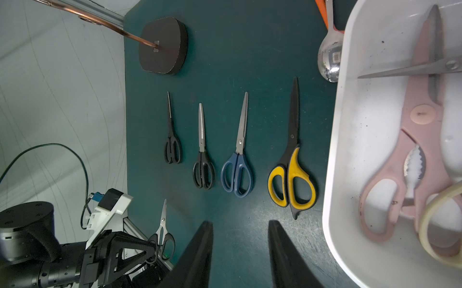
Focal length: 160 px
Q1. Would a 0.05 metres advance of the TCP along its approach vector fall short of the crossing steel blade @ 399,71? (Y/N)
A1. Y

Q2. Do I correct left or right to get aligned with the crossing steel blade @ 399,71?
A2. Right, as far as I can tell.

Q3. What up/down adjustment of the end effector, in its own frame, centers it on the crossing steel blade @ 399,71? A rough figure will do.
A3. I'd say 0.07 metres up.

